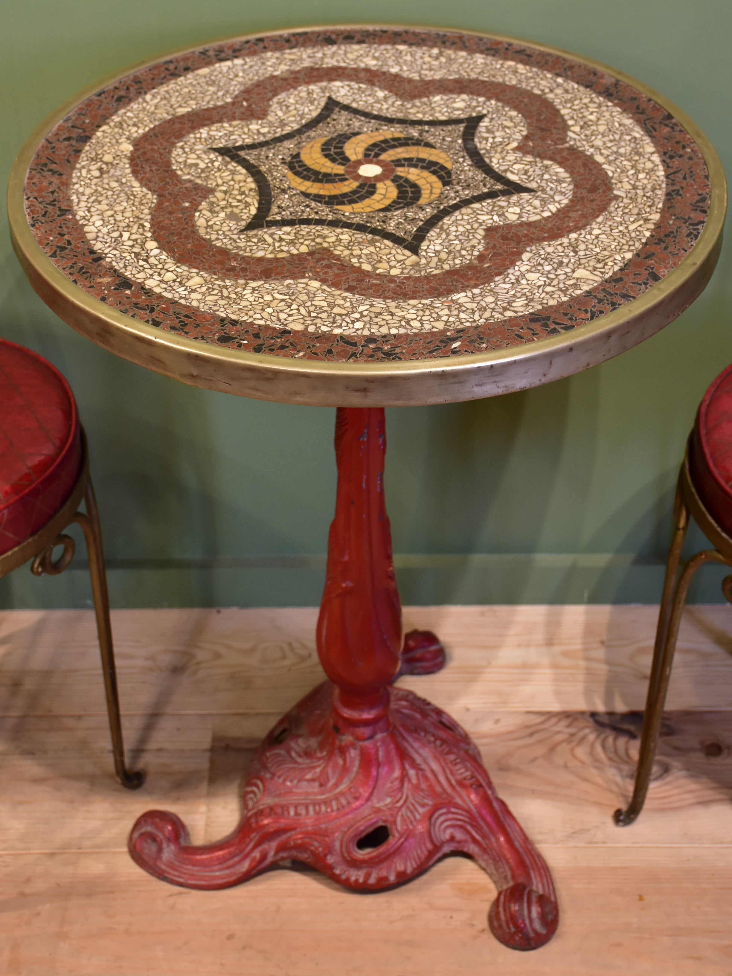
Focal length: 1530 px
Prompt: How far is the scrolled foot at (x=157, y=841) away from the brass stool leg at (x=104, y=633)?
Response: I get 0.22 metres.

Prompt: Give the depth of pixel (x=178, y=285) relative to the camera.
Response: Roughly 1.19 metres.

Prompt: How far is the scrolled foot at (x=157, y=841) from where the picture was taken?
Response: 1.54 metres from the camera.

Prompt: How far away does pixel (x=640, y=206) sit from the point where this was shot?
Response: I'd estimate 1.27 metres.

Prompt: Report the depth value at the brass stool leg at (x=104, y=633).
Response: About 1.53 metres from the camera.

